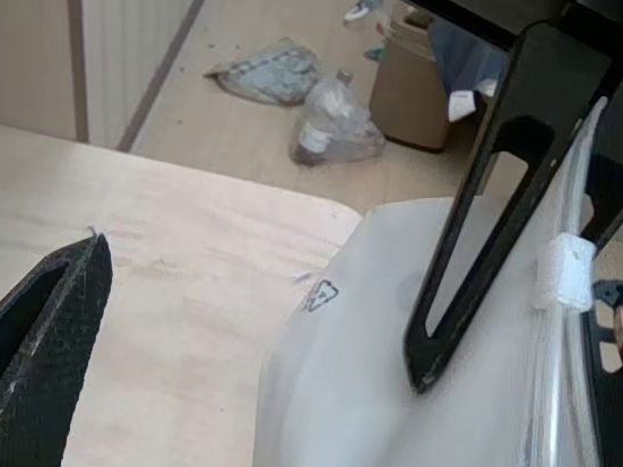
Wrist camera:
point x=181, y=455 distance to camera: 309 millimeters
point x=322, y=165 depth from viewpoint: 1668 millimeters
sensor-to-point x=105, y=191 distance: 411 millimeters
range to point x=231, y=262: 390 millimeters
